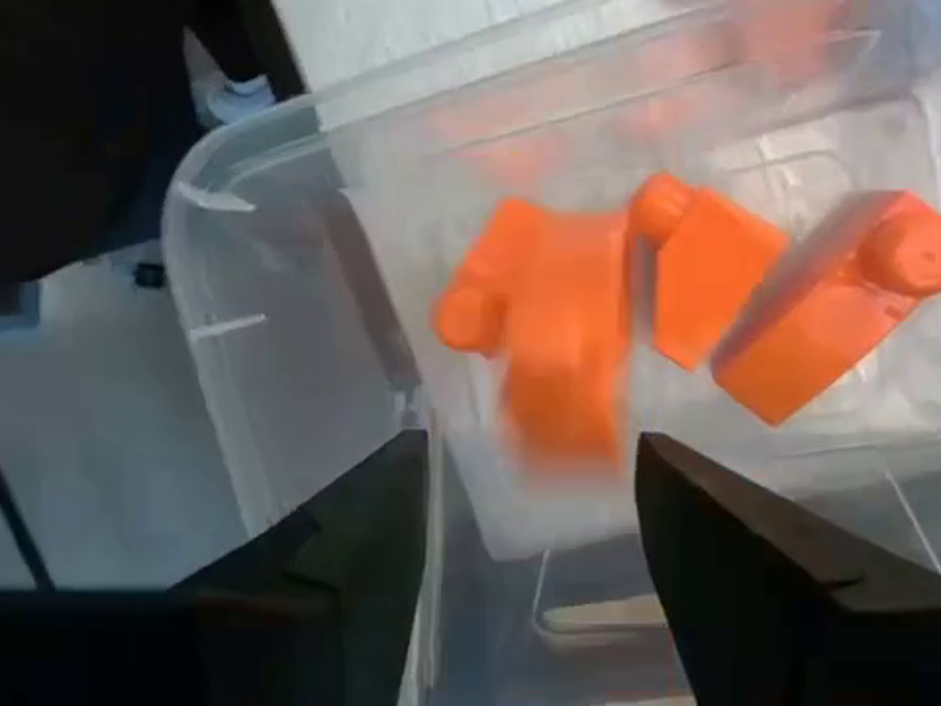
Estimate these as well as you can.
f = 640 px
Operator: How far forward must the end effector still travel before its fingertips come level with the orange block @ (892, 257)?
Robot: 10.8 cm in the pointing direction.
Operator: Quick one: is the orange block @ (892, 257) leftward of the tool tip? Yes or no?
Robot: No.
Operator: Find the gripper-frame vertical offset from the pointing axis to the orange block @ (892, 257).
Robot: About 1.2 cm up.
